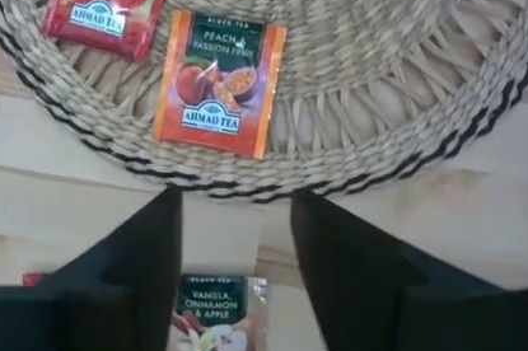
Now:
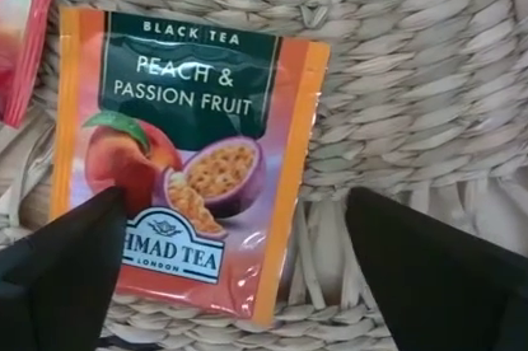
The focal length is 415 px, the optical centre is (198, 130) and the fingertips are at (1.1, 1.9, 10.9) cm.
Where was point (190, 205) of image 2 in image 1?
[225, 97]
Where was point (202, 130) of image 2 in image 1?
[232, 63]
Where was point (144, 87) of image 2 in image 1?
[207, 44]
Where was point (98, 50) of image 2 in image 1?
[187, 29]
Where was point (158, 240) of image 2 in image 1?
[209, 115]
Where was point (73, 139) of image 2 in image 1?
[172, 68]
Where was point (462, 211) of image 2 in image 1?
[340, 105]
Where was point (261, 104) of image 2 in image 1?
[257, 53]
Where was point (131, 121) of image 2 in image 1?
[201, 59]
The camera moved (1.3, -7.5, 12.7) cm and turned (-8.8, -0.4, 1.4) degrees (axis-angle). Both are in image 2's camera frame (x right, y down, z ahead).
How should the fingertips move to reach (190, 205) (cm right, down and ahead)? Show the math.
Match in image 1: (225, 97)
Lens distortion: small
With the camera's turn undone = (225, 97) rotated by (8.8, 0.4, -1.4) degrees = (227, 31)
Shift in y = 31 − 205 = -174 px
Pixels from centre = 31 − 130 = -99 px
Depth = (focal length × move down − pixels from centre × move ahead) / shift = (415 × (-7.5) − (-99) × 12.7) / (-174) = (-3112.5 − (-1257.3)) / (-174) = -1855.2 / (-174) = 10.7 cm
Right of the camera = (x − centre x) × depth / focal length = (190 − 198) × 10.7 / 415 = -0.2 cm
Down from the camera = (y − centre y) × depth / focal length = (205 − 130) × 10.7 / 415 = 1.9 cm
Offset = (right, down, depth) − fingertips = (-0.2, 1.9, 10.7) − (1.1, 1.9, 10.9) = (-1.3, 0.0, -0.2) cm
Between the fingers? yes
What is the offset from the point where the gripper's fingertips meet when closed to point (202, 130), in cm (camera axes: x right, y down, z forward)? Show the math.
Match in image 1: (232, 63)
Lens distortion: small
With the camera's turn undone = (232, 63) rotated by (8.8, 0.4, -1.4) degrees = (234, -6)
Shift in y = -6 − 130 = -136 px
Pixels from centre = -6 − 130 = -136 px
Depth = (focal length × move down − pixels from centre × move ahead) / shift = (415 × (-7.5) − (-136) × 12.7) / (-136) = (-3112.5 − (-1727.2)) / (-136) = -1385.3 / (-136) = 10.2 cm
Right of the camera = (x − centre x) × depth / focal length = (202 − 198) × 10.2 / 415 = 0.1 cm
Down from the camera = (y − centre y) × depth / focal length = (130 − 130) × 10.2 / 415 = 0.0 cm
Offset = (right, down, depth) − fingertips = (0.1, 0.0, 10.2) − (1.1, 1.9, 10.9) = (-1.0, -1.9, -0.7) cm
Between the fingers? no
